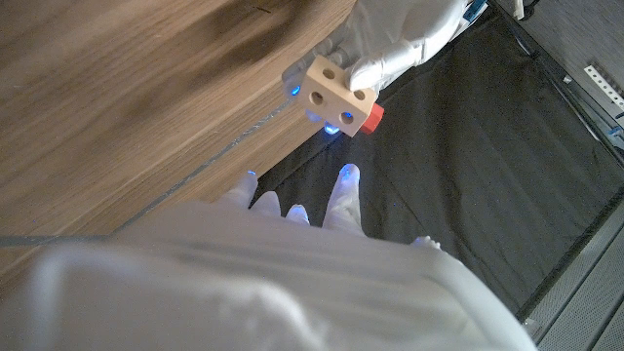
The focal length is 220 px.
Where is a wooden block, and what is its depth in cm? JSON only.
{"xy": [341, 105], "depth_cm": 18.4}
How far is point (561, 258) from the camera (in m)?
0.709
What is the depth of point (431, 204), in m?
0.708
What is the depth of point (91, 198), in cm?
28.5
